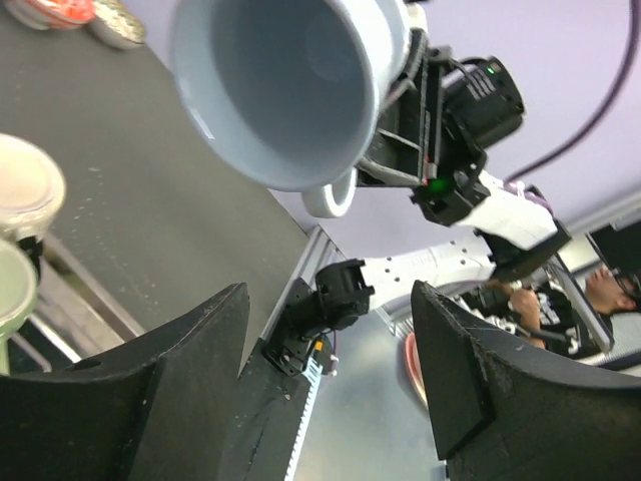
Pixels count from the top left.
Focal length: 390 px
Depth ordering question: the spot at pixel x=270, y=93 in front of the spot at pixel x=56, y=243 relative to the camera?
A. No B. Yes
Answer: B
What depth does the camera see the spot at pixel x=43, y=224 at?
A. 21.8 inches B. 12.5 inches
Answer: B
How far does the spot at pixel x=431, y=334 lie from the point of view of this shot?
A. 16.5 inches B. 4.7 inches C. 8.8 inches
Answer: B
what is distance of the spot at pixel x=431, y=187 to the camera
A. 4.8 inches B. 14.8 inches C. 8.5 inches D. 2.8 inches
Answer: B
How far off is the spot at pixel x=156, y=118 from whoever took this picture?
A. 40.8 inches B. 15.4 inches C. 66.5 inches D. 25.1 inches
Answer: D
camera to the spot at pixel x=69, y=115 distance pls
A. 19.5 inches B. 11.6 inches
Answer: A
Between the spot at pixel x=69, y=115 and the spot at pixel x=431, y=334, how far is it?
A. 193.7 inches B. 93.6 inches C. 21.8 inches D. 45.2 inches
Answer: C
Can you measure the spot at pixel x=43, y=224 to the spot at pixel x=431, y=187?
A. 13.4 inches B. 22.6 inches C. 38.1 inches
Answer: A
